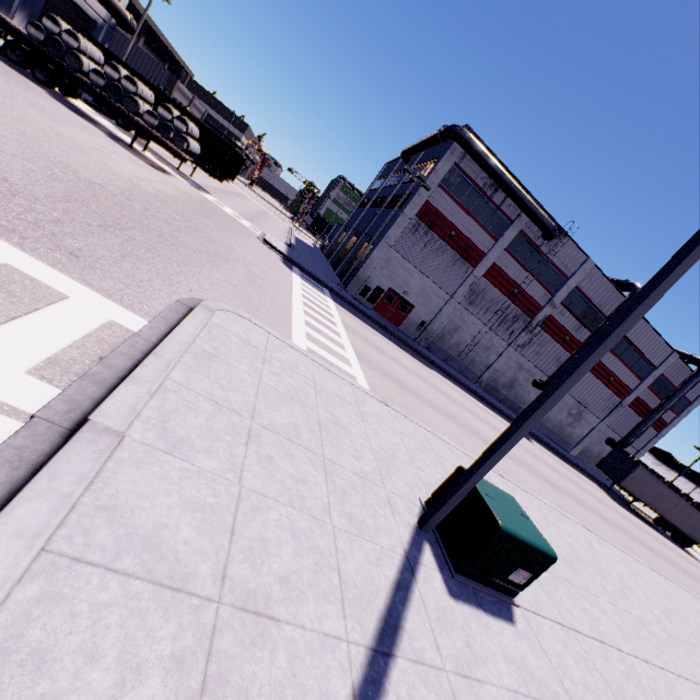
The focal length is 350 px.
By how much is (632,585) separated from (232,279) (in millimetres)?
15584

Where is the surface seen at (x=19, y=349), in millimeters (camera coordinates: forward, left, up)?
(3764, 3558, 6)

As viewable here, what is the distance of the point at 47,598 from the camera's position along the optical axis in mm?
2090

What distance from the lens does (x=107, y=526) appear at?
2.63 m

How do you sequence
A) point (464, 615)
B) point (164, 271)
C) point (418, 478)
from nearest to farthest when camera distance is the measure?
point (464, 615), point (418, 478), point (164, 271)

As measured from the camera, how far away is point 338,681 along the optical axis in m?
2.77

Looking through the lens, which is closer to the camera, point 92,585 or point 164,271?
point 92,585

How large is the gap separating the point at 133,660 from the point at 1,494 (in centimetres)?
153

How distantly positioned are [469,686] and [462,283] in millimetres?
29335

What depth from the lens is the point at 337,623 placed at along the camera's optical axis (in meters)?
3.19

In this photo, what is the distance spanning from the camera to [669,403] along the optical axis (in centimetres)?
3681

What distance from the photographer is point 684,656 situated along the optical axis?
27.6ft

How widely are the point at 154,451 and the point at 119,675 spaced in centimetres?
179

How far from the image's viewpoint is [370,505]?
5.11 m

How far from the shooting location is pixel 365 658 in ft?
10.1

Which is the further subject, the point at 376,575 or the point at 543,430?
the point at 543,430

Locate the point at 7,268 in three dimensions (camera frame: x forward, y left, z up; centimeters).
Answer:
(471, 461, 110)

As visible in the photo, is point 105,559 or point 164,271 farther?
point 164,271

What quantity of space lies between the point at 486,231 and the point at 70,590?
31.8 meters

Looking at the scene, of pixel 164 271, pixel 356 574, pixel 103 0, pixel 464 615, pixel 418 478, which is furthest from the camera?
pixel 103 0

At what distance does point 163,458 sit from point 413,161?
36643mm

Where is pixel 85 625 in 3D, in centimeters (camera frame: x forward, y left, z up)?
(210, 159, -165)

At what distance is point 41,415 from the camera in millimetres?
3232
